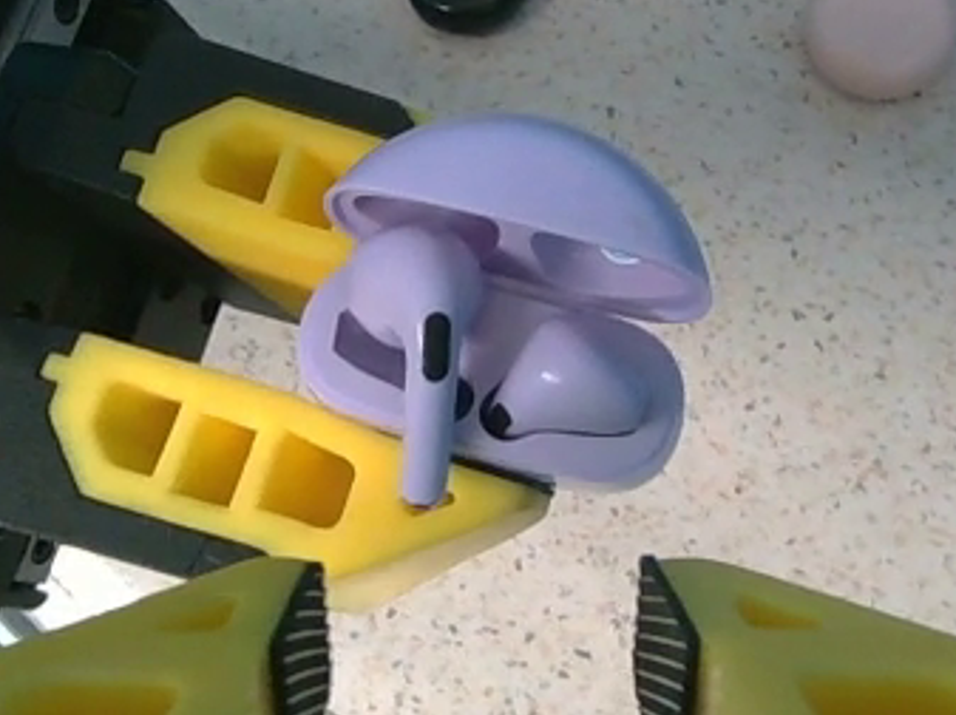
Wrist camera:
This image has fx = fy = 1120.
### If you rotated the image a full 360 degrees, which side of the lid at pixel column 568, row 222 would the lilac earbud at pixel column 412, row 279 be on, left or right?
left

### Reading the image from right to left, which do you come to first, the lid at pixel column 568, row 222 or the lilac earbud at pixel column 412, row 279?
the lid

